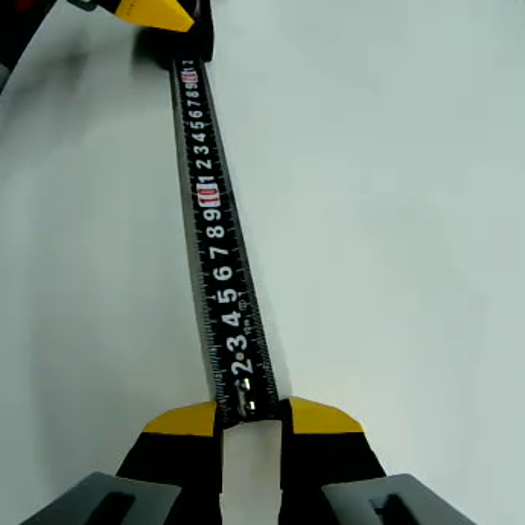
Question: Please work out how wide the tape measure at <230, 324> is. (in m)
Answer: 0.022

